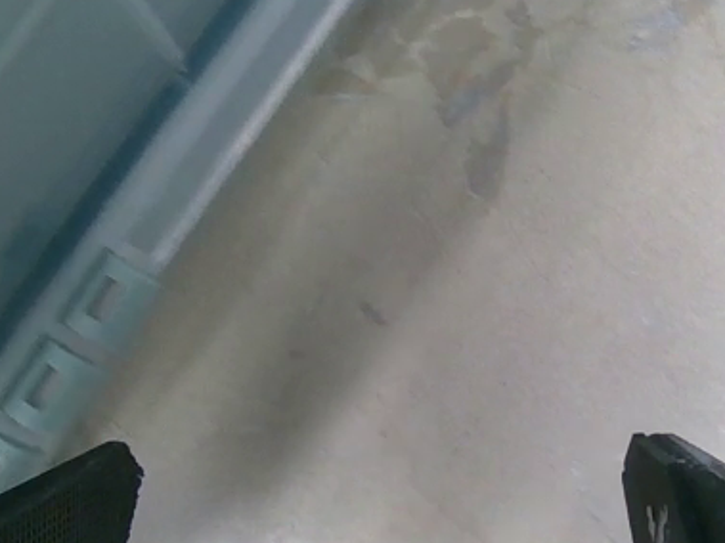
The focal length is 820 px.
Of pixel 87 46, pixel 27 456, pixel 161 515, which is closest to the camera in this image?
pixel 87 46

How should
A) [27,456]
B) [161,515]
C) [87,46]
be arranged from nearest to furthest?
[87,46] < [27,456] < [161,515]

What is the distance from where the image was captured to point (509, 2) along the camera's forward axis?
28.5 cm

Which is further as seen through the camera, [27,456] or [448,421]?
[448,421]

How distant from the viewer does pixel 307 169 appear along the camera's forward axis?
0.916 ft

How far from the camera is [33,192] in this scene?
0.487ft

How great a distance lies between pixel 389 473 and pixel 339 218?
0.280 ft

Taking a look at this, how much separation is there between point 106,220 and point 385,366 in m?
0.128

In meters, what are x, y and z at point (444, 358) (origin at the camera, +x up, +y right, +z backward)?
(-0.029, 0.028, -0.269)

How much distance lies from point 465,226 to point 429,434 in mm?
70

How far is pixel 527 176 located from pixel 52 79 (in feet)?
0.576

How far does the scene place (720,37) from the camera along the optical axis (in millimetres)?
282

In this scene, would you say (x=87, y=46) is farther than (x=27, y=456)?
No

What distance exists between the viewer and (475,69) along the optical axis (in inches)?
11.11

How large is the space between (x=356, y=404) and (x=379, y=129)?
0.092 m

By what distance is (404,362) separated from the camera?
26.9 cm

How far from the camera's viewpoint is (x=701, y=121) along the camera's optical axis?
0.911 ft

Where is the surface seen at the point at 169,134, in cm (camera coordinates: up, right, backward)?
(2.6, -3.7, -16.5)

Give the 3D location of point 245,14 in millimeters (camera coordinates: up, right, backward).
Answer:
(51, -23, -168)

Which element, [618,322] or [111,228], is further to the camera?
[618,322]

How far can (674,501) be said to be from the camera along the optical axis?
12.0 cm

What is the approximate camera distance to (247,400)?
26.9cm
